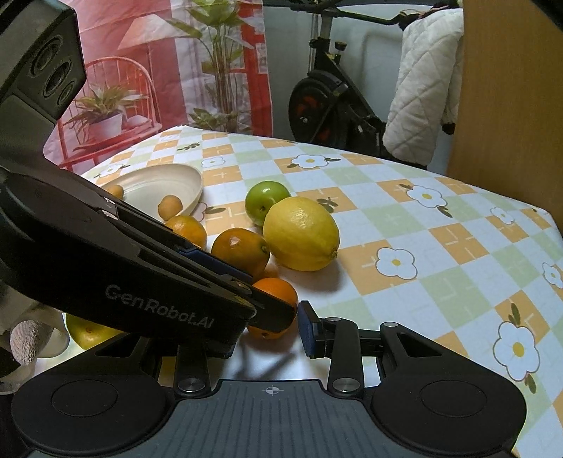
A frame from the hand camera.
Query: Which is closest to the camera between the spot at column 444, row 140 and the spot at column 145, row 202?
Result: The spot at column 145, row 202.
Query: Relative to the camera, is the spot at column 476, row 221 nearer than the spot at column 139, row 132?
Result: Yes.
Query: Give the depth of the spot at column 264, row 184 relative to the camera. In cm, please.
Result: 25 centimeters.
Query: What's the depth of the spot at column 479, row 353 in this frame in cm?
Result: 14 centimeters.
